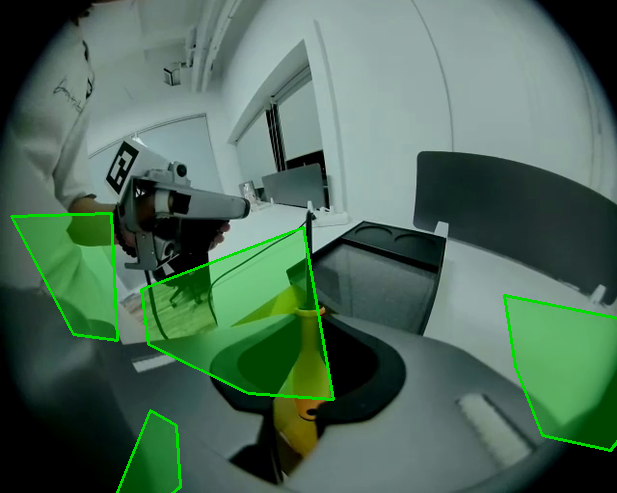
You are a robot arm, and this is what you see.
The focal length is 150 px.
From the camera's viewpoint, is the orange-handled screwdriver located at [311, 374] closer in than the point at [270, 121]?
Yes
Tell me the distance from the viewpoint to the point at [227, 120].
178.9 cm
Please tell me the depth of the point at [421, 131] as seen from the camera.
33.8 cm
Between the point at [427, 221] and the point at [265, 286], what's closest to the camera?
The point at [265, 286]
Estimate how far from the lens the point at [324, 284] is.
21.8 cm
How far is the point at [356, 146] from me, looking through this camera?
55.3 cm
